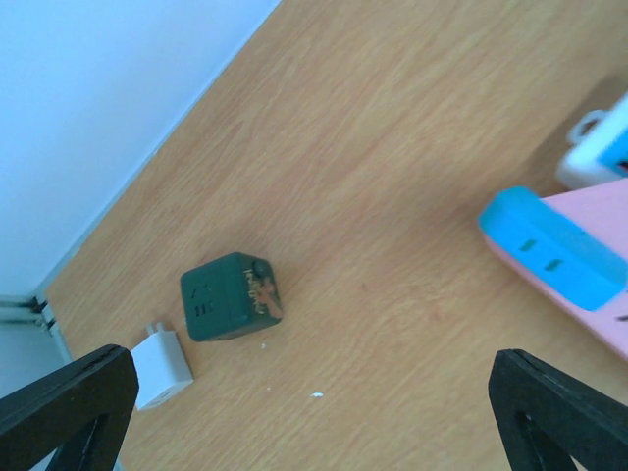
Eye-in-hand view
Q1. Please verify whether the lens is less than 10cm from the dark green cube near (232, 294). (Y/N)
A1. N

Q2. Find the distance between the spot at pixel (235, 454) and the camera. Report lengths in cm.
A2. 31.6cm

Q3. How far is the spot at pixel (194, 168) from where the picture was taken (cm)?
A3. 39.8cm

Q4. Give me the range from the camera to the small white plug near (162, 371). Report lengths in cm.
A4. 32.9cm

Q5. the depth at the spot at pixel (246, 168) (cm)?
A5. 37.1cm

Q6. distance camera the spot at pixel (223, 279)
Report lengths in cm.
A6. 28.7cm

Q7. What's the z-distance of the spot at pixel (446, 223) from the camera (cm)?
A7. 28.6cm

Q8. How far is the spot at pixel (421, 273) from where the picture was taken (cm)?
A8. 28.6cm

